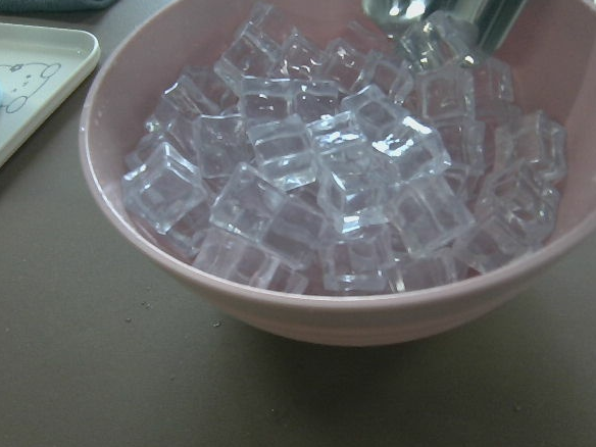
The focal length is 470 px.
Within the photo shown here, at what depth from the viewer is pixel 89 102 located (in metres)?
0.17

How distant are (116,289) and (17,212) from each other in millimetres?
92

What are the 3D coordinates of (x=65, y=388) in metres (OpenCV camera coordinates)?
(-0.103, 0.073, 0.211)

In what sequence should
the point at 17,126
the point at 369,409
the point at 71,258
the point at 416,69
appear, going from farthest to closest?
1. the point at 17,126
2. the point at 71,258
3. the point at 416,69
4. the point at 369,409

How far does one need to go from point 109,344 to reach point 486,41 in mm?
219

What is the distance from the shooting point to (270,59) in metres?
0.22

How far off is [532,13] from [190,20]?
151 millimetres

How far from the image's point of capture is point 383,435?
18.4 cm

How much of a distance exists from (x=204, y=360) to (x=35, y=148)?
0.20 metres

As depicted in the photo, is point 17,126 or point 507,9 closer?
point 507,9

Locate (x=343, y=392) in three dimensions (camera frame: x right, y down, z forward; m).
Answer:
(0.019, 0.070, 0.196)

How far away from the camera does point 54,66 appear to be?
1.207 feet

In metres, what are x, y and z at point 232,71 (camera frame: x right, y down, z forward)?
(-0.030, -0.069, 0.217)

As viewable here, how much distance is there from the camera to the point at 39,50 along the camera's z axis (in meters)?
0.39

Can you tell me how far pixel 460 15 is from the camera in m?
0.21

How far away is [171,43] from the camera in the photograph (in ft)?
0.70

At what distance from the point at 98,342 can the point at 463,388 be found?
16.5 cm

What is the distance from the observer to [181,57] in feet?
0.71

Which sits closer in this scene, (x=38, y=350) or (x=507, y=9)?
(x=507, y=9)

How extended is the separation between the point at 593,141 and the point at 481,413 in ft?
0.37

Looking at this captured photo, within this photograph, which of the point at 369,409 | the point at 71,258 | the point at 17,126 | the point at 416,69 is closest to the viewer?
the point at 369,409

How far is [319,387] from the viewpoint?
19.8cm
